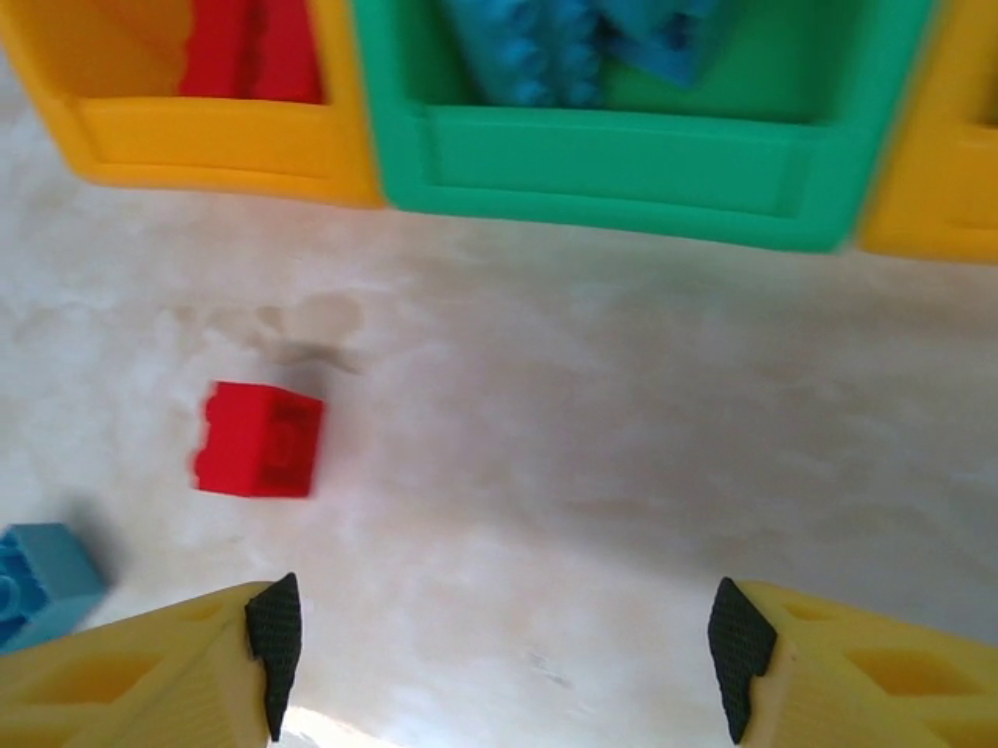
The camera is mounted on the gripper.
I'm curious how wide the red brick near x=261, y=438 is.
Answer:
approx. 3.4 centimetres
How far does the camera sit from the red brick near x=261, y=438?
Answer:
approx. 16.9 centimetres
